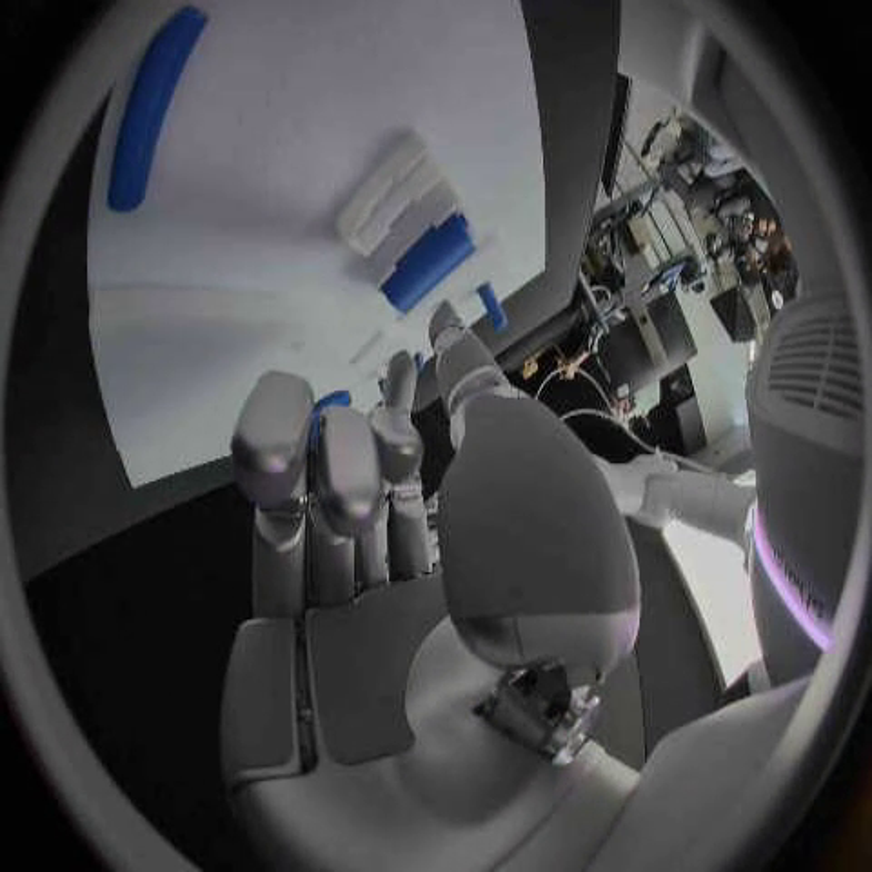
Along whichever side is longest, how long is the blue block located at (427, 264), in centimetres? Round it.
6 centimetres.
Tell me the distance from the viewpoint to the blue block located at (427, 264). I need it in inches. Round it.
5 inches.
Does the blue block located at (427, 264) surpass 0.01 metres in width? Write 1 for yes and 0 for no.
1
